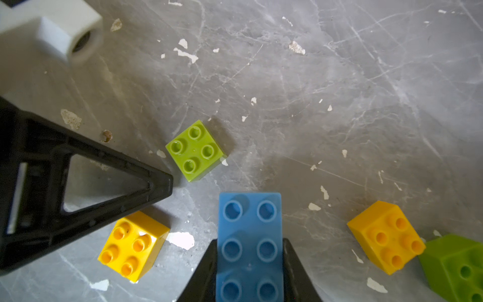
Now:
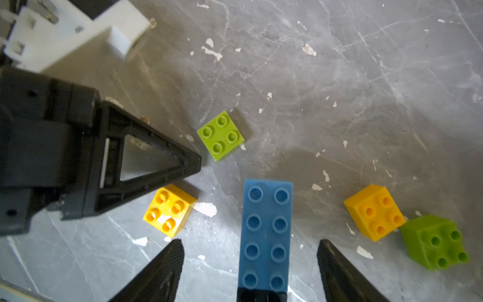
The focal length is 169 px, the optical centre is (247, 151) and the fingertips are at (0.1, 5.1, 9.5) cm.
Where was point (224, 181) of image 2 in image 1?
[202, 205]
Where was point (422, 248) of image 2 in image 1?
[448, 280]
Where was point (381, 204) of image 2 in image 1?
[394, 227]
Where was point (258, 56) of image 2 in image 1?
[239, 57]
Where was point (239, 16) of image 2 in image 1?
[216, 14]
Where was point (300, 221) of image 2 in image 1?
[296, 250]
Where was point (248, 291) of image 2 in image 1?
out of view
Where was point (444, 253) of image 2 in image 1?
[477, 286]
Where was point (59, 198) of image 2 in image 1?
out of view
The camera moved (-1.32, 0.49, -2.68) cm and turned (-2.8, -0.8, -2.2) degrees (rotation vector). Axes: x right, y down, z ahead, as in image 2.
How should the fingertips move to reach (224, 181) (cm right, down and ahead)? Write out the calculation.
Match in image 1: (202, 205)
Lens distortion: small
Without the rotation = (202, 205) rotated by (2.8, 0.8, 2.2) degrees = (203, 194)
Parallax in x = 203 - 224 = -21 px
Pixels from centre = 203 - 247 = -44 px
Depth = (focal length * move right - pixels from centre * move ahead) / parallax = (169 * (-1.32) - (-44) * (-2.68)) / (-21) = (-223.08 - 117.92) / (-21) = -341 / (-21) = 16.2 cm
Right of the camera: about -2.2 cm
Down from the camera: about 2.7 cm
From the fingertips = (right, down, depth) - fingertips = (-2.2, 2.7, 16.2) - (0.1, 5.1, 9.5) = (-2.3, -2.4, 6.7) cm
Between the fingers? no
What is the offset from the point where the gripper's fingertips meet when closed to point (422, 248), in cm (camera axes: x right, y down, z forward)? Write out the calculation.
Match in image 1: (448, 280)
Lens distortion: small
Without the rotation = (448, 280) rotated by (2.8, 0.8, 2.2) degrees = (441, 277)
Parallax in y = 277 - 248 = 29 px
Pixels from centre = 277 - 151 = 126 px
Depth = (focal length * move down - pixels from centre * move ahead) / parallax = (169 * 0.49 - 126 * (-2.68)) / 29 = (82.81 - (-337.68)) / 29 = 420.49 / 29 = 14.5 cm
Right of the camera: about 15.1 cm
Down from the camera: about 7.8 cm
From the fingertips = (right, down, depth) - fingertips = (15.1, 7.8, 14.5) - (0.1, 5.1, 9.5) = (15.0, 2.7, 5.0) cm
Between the fingers? no
